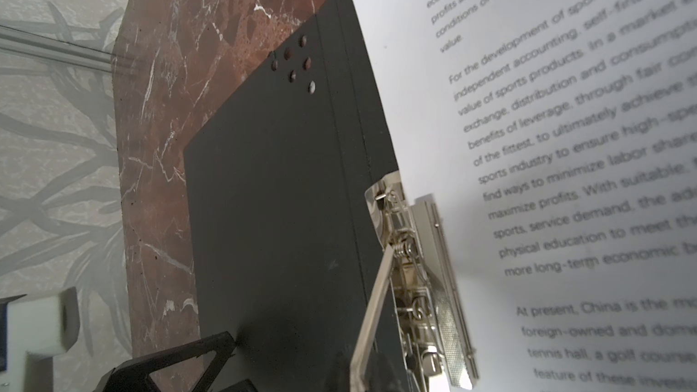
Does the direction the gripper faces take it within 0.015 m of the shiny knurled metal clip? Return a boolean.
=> False
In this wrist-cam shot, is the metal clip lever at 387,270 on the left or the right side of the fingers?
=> Right.
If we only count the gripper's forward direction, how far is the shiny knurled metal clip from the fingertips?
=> 0.043 m.
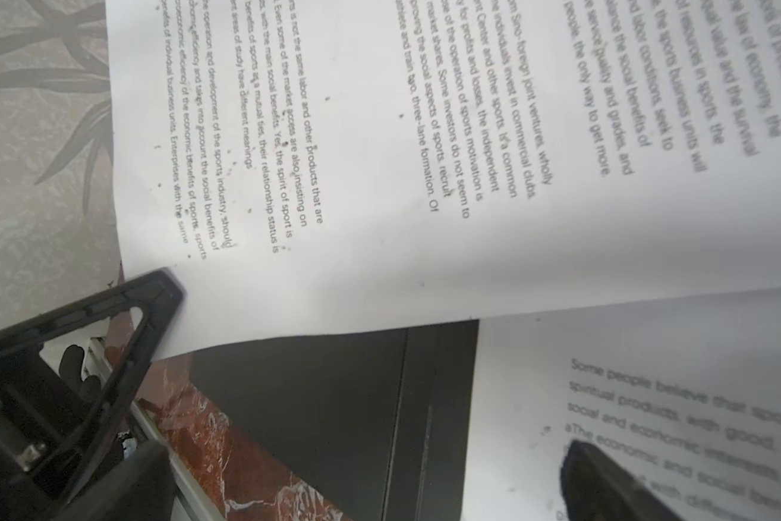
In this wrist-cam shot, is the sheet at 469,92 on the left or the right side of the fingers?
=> Right.
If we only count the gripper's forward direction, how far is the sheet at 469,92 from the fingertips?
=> 0.089 m.
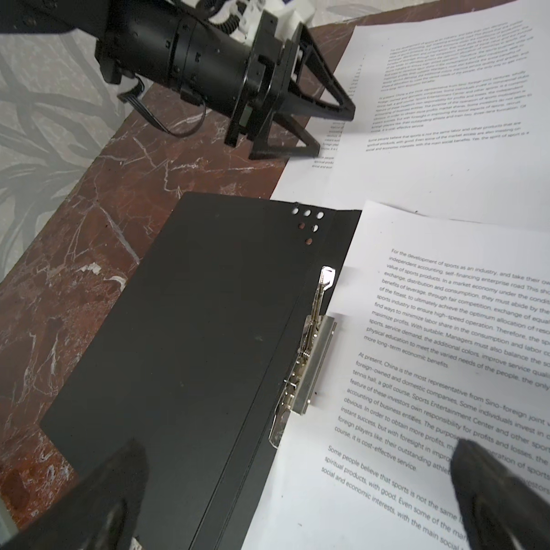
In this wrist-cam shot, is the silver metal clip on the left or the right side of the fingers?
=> Right.
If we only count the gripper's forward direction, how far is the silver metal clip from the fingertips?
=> 0.132 m.
